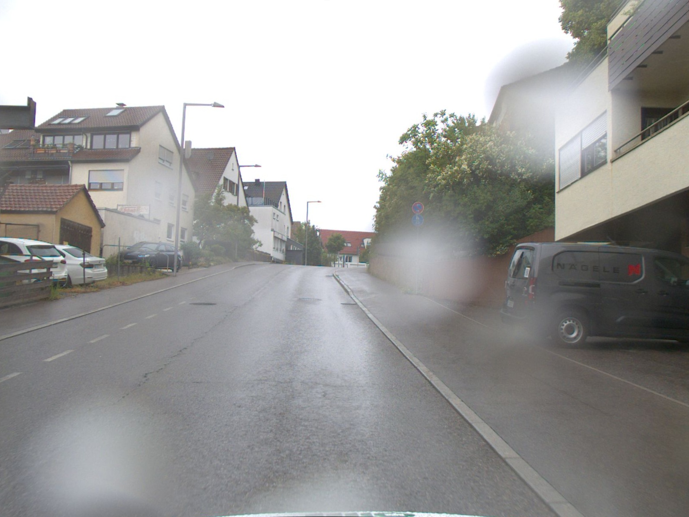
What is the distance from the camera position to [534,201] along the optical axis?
85.2 feet

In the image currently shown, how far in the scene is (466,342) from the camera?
12.0 metres

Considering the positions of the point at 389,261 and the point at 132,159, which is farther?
the point at 132,159

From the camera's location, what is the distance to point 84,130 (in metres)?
49.4

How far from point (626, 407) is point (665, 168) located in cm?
883

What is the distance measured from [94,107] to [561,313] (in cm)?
4829

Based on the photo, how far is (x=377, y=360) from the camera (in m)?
10.1

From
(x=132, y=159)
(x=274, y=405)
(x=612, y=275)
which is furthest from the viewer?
(x=132, y=159)

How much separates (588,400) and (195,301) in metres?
14.3

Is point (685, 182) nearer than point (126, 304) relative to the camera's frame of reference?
Yes

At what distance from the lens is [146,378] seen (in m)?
8.24

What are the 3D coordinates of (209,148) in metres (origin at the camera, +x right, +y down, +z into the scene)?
(-14.39, -11.11, 73.38)

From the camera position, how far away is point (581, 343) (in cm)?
1272

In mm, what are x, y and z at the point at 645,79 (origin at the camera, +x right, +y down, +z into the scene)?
(7091, -4012, 16589)

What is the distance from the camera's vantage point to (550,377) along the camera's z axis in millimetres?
8671

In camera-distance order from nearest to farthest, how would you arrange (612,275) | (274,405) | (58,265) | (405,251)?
(274,405) → (612,275) → (58,265) → (405,251)

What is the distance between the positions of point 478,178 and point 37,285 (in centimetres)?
1596

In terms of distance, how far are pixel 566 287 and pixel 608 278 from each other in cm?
77

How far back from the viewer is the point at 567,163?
68.5 feet

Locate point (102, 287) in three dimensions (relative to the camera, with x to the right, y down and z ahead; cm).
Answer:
(-835, 95, 2375)

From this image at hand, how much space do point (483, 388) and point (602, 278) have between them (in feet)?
18.6

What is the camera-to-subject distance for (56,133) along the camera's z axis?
164 ft

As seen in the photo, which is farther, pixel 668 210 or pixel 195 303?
pixel 195 303
